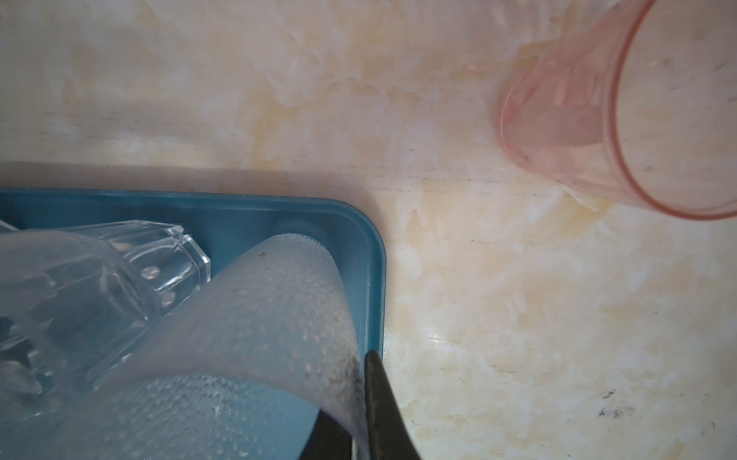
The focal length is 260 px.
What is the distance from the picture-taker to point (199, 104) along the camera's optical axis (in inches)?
5.69

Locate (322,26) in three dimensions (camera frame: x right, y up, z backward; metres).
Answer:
(-0.019, 0.096, -0.138)

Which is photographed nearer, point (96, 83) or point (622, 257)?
point (96, 83)

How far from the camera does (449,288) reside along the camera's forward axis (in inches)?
6.65

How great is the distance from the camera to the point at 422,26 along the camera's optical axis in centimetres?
13.8

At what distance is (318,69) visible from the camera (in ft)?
0.466

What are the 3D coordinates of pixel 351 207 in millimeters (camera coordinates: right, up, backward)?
(-4, 6, -149)

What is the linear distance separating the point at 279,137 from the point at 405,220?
0.285ft

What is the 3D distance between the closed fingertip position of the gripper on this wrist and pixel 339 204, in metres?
0.080

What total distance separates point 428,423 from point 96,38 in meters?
0.305

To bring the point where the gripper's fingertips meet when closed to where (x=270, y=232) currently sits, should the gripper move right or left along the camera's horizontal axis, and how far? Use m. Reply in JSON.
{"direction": "left", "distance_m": 0.051}

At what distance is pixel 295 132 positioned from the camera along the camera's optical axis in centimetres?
14.8

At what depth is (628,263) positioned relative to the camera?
0.548 feet

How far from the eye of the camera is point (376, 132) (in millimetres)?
149

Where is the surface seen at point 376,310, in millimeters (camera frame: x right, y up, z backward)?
(11, -54, -162)

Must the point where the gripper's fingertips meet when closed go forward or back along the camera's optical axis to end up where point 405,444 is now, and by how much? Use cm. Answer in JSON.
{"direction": "back", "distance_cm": 3.7}

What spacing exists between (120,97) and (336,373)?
0.585 feet

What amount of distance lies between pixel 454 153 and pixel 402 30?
68 mm

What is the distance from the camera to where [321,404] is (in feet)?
0.206

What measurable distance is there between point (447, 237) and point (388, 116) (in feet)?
0.254

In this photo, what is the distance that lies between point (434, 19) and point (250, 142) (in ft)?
0.389

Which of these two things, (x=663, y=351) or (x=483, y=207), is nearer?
(x=483, y=207)

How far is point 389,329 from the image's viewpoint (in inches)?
6.86

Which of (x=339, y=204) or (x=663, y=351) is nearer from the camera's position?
(x=339, y=204)

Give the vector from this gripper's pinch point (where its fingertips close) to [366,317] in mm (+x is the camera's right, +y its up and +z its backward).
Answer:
(6, -9, -72)
